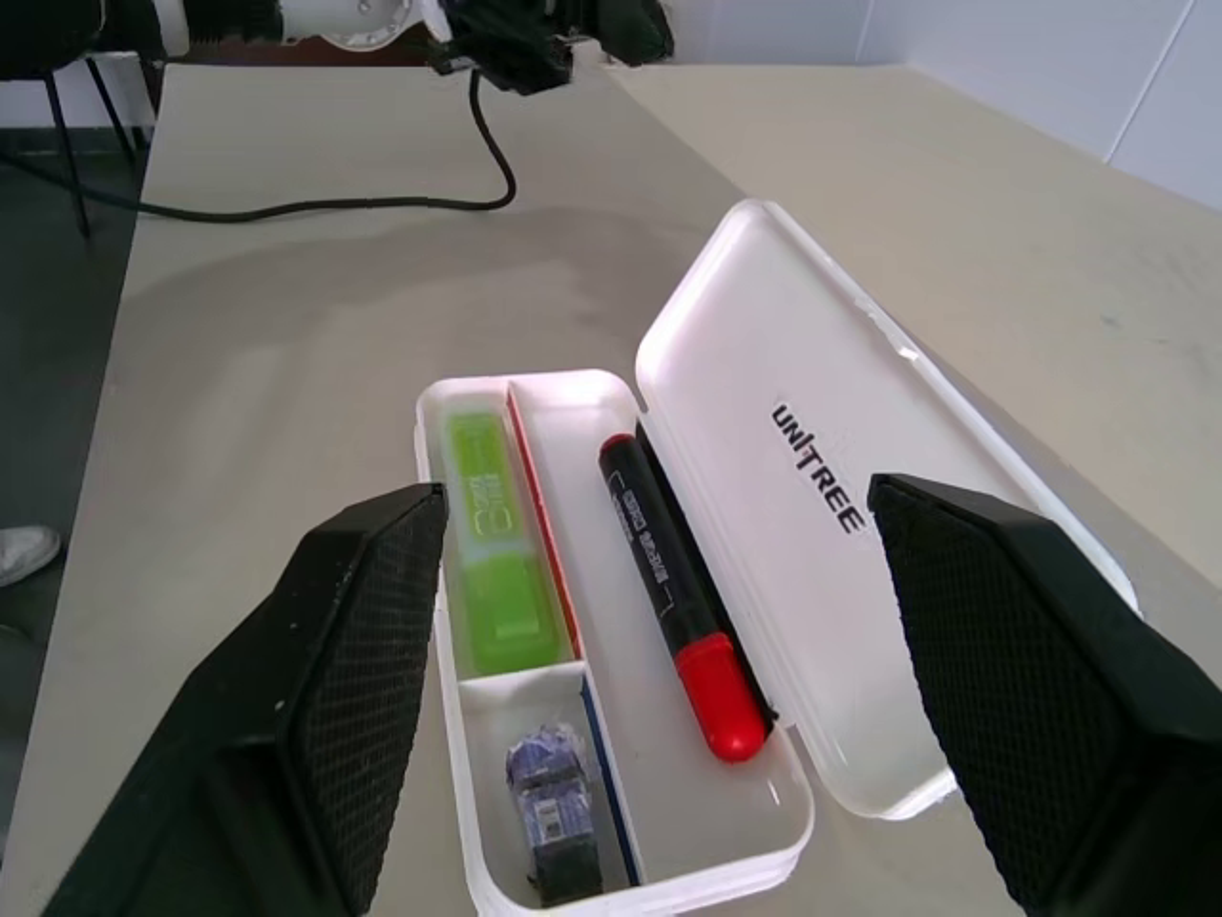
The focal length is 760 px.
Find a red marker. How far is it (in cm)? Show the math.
Position in the image: (669, 575)
Opposite edges: (656, 608), (703, 588)
Size in the image = √((703 - 656)² + (608 - 588)²) = 51 px
True size ≈ 1.6 cm
Depth = focal length × true size / size in the image = 760 × 1.6 / 51 = 23.8 cm
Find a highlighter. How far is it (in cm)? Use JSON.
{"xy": [493, 556], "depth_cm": 24.1}
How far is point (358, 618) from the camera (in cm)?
6.9
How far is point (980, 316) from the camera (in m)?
0.419
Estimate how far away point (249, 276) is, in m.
0.370
